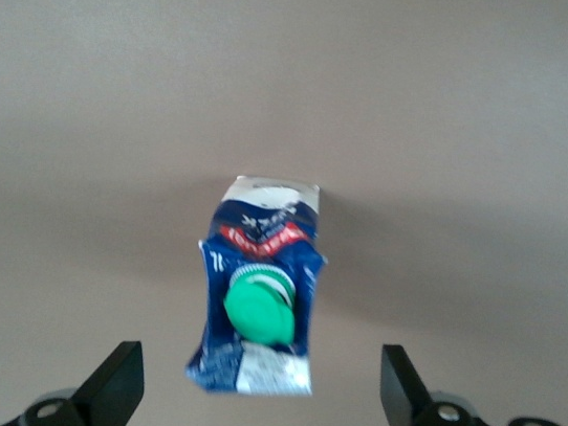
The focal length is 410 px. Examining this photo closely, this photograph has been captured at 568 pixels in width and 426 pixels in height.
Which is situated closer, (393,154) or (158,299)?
(393,154)

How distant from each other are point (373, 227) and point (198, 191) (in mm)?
165

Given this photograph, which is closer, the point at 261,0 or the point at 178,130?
the point at 261,0

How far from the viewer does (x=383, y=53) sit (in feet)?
1.104

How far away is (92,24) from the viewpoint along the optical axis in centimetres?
34.6

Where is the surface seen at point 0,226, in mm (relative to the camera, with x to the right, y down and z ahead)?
(-275, 13, 396)

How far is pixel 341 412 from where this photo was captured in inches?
16.68

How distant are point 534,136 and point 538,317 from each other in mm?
175

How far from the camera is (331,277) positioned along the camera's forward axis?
388mm

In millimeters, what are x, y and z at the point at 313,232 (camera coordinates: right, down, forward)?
(17, 11, 228)

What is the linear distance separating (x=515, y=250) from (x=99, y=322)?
412 millimetres

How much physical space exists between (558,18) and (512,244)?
0.640 feet

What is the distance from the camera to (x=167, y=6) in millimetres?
339

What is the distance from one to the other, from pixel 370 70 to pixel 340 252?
16.5cm

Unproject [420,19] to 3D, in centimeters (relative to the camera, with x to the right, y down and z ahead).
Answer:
(11.3, -16.0, 32.8)

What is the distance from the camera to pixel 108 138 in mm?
369

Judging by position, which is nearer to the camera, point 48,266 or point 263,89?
point 263,89

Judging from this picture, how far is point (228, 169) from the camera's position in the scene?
1.209 ft

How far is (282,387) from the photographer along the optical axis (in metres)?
0.187

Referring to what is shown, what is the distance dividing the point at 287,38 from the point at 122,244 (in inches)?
9.62

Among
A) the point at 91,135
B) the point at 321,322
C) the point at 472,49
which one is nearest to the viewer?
the point at 472,49

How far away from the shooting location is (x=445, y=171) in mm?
356

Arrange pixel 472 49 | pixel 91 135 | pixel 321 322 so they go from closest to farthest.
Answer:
pixel 472 49
pixel 91 135
pixel 321 322
